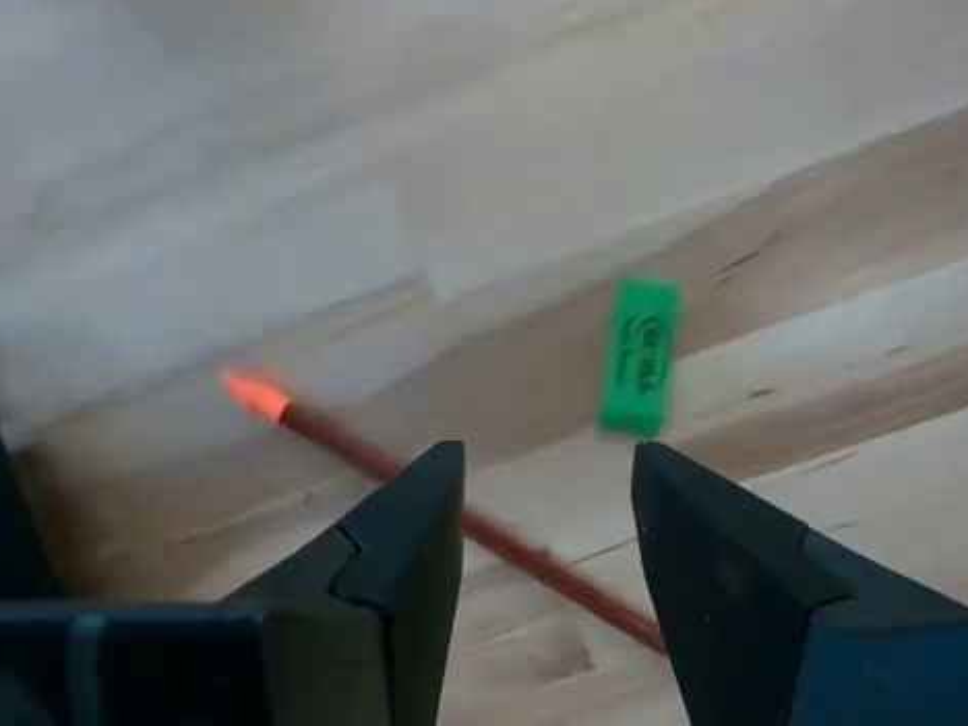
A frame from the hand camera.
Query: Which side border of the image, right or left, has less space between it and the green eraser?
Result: Right.
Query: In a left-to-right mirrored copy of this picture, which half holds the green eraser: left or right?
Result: Left.
